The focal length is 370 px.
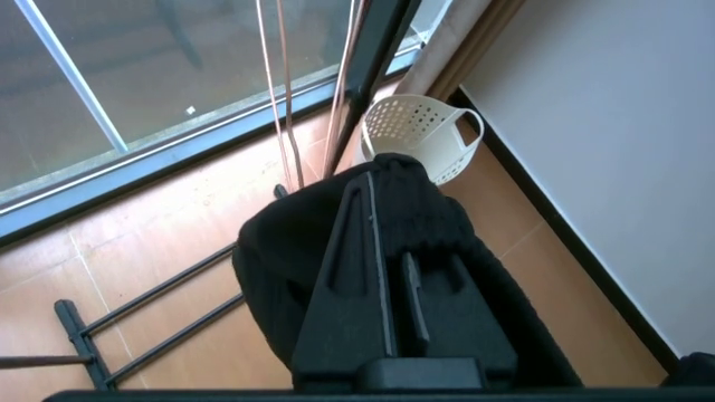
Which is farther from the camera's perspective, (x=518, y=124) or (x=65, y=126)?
(x=518, y=124)

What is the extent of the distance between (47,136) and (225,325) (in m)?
0.757

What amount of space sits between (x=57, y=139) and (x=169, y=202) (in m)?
0.377

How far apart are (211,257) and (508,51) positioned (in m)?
1.407

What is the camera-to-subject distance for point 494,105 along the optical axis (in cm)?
167.2

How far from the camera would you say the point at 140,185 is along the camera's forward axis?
1.291 metres

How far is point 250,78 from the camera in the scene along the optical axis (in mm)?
1332

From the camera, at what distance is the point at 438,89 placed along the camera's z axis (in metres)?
1.543

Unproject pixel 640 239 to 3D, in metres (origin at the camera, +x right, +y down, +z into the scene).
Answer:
(1.131, 0.150, 1.418)

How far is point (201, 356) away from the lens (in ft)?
3.759

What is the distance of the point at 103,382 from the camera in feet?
3.386

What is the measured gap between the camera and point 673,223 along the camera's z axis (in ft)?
4.258

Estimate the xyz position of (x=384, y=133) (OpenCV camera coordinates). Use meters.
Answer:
(0.129, -0.290, 1.543)

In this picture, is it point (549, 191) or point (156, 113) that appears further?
point (549, 191)

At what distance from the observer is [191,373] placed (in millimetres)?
1123

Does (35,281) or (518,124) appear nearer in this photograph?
(35,281)

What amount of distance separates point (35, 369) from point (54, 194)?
52.6 cm

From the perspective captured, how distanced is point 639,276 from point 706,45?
0.917 metres

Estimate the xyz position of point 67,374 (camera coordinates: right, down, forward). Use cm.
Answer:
(-83.6, 50.6, 104.7)

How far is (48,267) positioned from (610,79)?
6.398 feet

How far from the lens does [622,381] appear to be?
1.463 m
